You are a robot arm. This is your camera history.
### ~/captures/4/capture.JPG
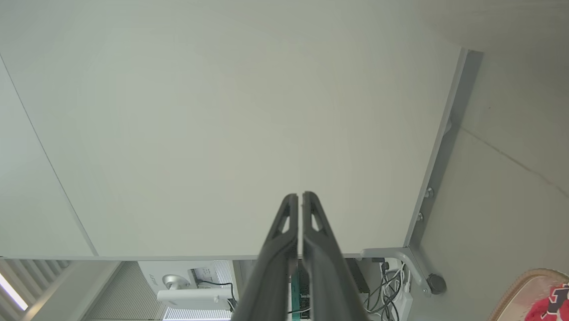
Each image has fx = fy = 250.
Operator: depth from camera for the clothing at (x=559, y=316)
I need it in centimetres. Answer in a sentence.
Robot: The estimated depth of the clothing at (x=559, y=316) from the camera is 29.4 centimetres.
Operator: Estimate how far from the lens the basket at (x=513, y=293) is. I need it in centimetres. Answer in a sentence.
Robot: From the viewpoint of this photo, the basket at (x=513, y=293) is 34.9 centimetres away.
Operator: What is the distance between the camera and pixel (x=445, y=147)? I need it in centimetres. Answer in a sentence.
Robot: The z-distance from the camera to pixel (x=445, y=147) is 73.3 centimetres.
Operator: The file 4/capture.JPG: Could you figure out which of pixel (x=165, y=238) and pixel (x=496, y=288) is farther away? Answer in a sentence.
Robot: Comparing pixel (x=165, y=238) with pixel (x=496, y=288), the object at greater depth is pixel (x=165, y=238).
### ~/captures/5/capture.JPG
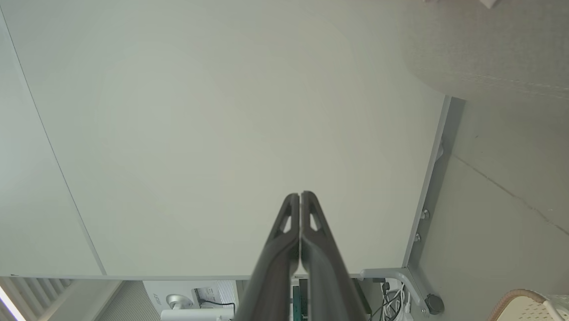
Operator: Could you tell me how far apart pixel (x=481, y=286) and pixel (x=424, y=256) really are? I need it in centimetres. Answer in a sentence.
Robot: The segment joining pixel (x=481, y=286) and pixel (x=424, y=256) has a length of 27.7 centimetres.
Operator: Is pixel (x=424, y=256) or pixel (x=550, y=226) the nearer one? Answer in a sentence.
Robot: The nearer to the camera, of pixel (x=424, y=256) and pixel (x=550, y=226), is pixel (x=550, y=226).
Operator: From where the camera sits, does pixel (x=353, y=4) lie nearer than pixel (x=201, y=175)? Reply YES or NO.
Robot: YES
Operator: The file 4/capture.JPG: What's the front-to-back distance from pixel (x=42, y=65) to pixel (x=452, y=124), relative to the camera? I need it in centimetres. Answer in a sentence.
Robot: Seen from the camera, pixel (x=452, y=124) lies further off than pixel (x=42, y=65) by about 11.9 centimetres.
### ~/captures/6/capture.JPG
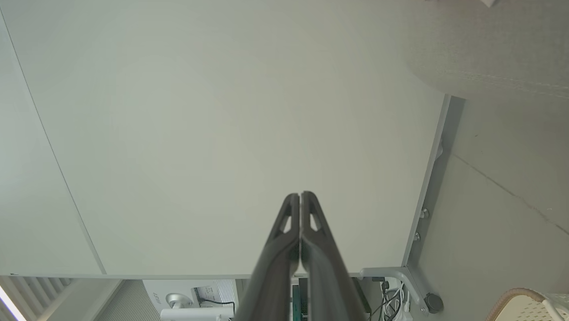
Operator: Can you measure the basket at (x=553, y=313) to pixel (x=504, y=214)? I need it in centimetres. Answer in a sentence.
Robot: The 3D distance between the basket at (x=553, y=313) and pixel (x=504, y=214) comes to 28.0 centimetres.
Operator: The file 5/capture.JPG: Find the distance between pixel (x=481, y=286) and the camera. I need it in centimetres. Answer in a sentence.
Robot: Along the camera's viewing axis, pixel (x=481, y=286) is 58.4 centimetres out.
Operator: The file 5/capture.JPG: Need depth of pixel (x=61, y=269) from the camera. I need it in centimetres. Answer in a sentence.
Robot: The scene depth at pixel (x=61, y=269) is 85.8 centimetres.
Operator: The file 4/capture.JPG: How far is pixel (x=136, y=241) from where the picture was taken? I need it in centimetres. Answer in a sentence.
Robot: Seen from the camera, pixel (x=136, y=241) lies at a depth of 82.1 centimetres.
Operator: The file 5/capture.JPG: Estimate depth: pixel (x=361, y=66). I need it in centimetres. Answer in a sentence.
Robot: Relative to the camera, pixel (x=361, y=66) sits at a depth of 63.1 centimetres.
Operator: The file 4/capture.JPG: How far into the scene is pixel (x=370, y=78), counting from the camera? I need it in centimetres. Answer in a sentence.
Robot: In camera coordinates, pixel (x=370, y=78) has a depth of 61.5 centimetres.
